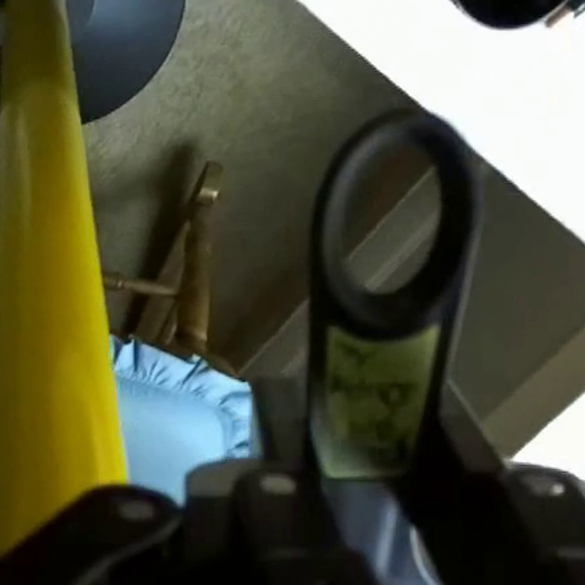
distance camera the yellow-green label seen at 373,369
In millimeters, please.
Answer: ~144 mm
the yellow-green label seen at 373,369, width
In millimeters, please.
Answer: ~15 mm
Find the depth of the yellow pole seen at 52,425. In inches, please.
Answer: ~15.9 in
